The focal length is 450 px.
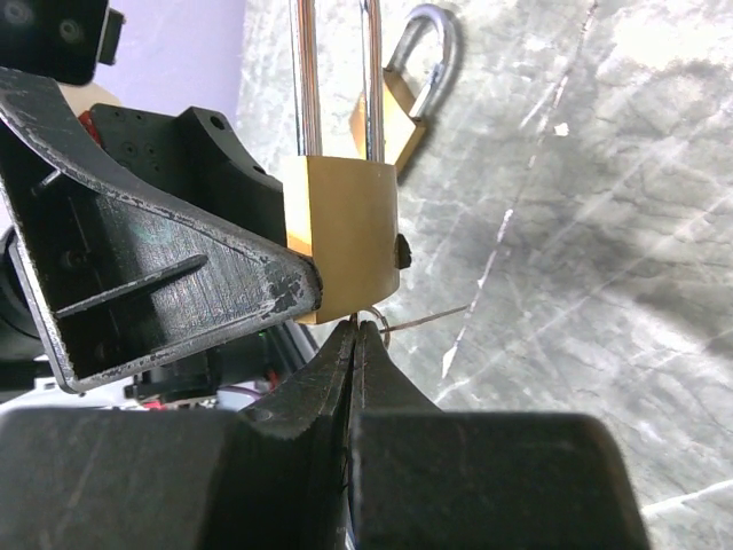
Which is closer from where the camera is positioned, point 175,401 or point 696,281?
point 696,281

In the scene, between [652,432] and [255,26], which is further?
[255,26]

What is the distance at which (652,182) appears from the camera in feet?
0.531

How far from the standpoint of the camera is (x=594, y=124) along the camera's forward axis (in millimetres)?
179

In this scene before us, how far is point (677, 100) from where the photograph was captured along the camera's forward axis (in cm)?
15.3

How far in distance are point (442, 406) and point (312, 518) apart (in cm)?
22.0

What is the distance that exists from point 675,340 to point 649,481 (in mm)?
56

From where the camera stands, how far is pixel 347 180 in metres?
0.127

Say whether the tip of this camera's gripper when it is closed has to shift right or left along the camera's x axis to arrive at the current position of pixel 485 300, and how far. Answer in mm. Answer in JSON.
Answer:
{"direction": "right", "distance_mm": 63}

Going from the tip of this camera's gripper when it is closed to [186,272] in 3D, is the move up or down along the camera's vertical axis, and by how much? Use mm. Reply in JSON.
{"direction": "up", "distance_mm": 19}

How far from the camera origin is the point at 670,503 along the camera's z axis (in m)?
0.163

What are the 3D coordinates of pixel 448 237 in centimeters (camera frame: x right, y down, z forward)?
(4.2, -2.0, 25.9)

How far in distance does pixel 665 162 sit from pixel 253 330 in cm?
15.1

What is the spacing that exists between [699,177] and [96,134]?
8.47 inches

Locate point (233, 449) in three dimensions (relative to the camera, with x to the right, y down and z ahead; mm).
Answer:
(-11, 14, 34)

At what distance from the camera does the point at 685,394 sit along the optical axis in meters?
0.156

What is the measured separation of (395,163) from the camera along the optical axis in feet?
0.918

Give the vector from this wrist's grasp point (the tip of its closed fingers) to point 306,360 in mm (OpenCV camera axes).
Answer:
(-64, 70, 307)

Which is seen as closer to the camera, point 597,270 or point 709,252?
point 709,252

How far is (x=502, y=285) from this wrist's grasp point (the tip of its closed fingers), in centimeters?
10.5

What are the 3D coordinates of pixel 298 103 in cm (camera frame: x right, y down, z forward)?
(-2.0, -4.4, 11.8)

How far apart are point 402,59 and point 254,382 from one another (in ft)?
1.248

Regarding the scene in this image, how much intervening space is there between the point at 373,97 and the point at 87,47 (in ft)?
0.411

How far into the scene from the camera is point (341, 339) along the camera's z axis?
4.78 inches

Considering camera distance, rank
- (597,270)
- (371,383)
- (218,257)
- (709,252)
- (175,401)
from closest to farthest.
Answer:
1. (371,383)
2. (218,257)
3. (709,252)
4. (597,270)
5. (175,401)

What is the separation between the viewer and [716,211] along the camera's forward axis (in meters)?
0.145

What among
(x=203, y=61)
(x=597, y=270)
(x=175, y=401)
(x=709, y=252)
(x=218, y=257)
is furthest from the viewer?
(x=203, y=61)
